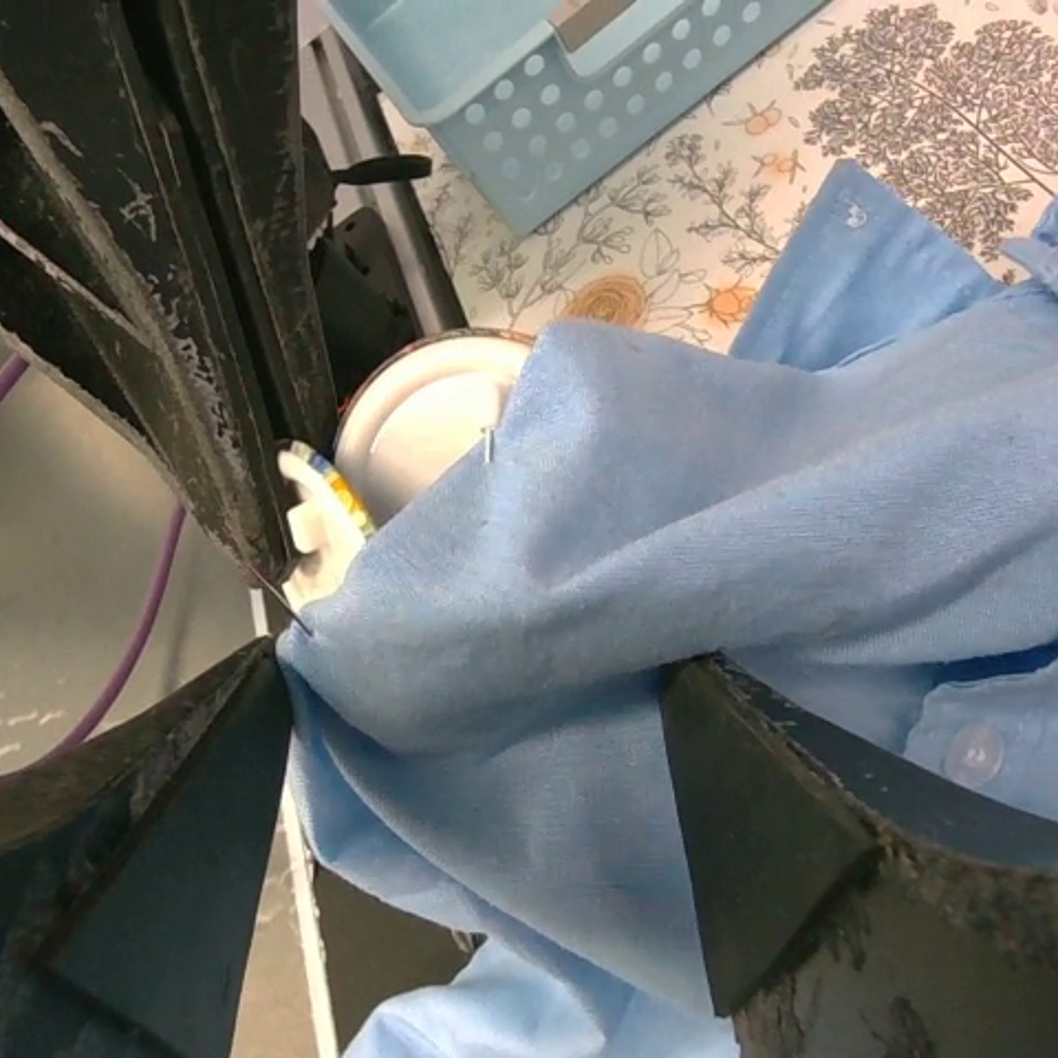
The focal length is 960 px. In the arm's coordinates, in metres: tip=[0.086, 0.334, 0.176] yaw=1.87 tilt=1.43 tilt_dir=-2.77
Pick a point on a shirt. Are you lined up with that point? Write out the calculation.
Shirt: at (1003, 505)
Where the gripper would land if it went straight down: (473, 657)
Gap right in the picture ≈ 0.076 m
Gap up in the picture ≈ 0.004 m
Picture right, in the arm's axes = (cos(yaw), sin(yaw)) = (cos(1.87), sin(1.87)) = (-0.295, 0.956)
Picture up, in the arm's axes = (-sin(yaw), cos(yaw)) = (-0.956, -0.295)
Move = gap right · picture right + gap up · picture up = 0.076 · (-0.295, 0.956) + 0.004 · (-0.956, -0.295) = (-0.026, 0.071) m
Goal = tip + move = (0.086, 0.334) + (-0.026, 0.071) = (0.060, 0.405) m
Distance to move = √((-0.026)² + 0.071²) = 0.076 m
Lined up (within 0.02 m)? 0.076 ≥ 0.02, so no
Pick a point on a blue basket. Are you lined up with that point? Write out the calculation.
Blue basket: at (536, 111)
Where the gripper would land if it went straight down: (473, 657)
Gap right in the picture ≈ -0.034 m (measured in the arm's xy plane; from this camera angle, the point appears right of the landing spot)
Gap up in the picture ≈ 0.291 m
Picture right, in the arm's axes = (cos(yaw), sin(yaw)) = (cos(1.87), sin(1.87)) = (-0.295, 0.956)
Picture up, in the arm's axes = (-sin(yaw), cos(yaw)) = (-0.956, -0.295)
Move = gap right · picture right + gap up · picture up = -0.034 · (-0.295, 0.956) + 0.291 · (-0.956, -0.295) = (-0.268, -0.118) m
Goal = tip + move = (0.086, 0.334) + (-0.268, -0.118) = (-0.182, 0.216) m
Distance to move = √((-0.268)² + (-0.118)²) = 0.293 m
Lined up (within 0.02 m)? 0.293 ≥ 0.02, so no
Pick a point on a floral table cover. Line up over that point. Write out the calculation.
Floral table cover: at (966, 93)
Where the gripper would land if it went straight down: (473, 657)
Gap right in the picture ≈ 0.116 m
Gap up in the picture ≈ 0.261 m
Picture right, in the arm's axes = (cos(yaw), sin(yaw)) = (cos(1.87), sin(1.87)) = (-0.295, 0.956)
Picture up, in the arm's axes = (-sin(yaw), cos(yaw)) = (-0.956, -0.295)
Move = gap right · picture right + gap up · picture up = 0.116 · (-0.295, 0.956) + 0.261 · (-0.956, -0.295) = (-0.284, 0.034) m
Goal = tip + move = (0.086, 0.334) + (-0.284, 0.034) = (-0.198, 0.368) m
Distance to move = √((-0.284)² + 0.034²) = 0.286 m
Lined up already (within 0.02 m)? 0.286 ≥ 0.02, so no
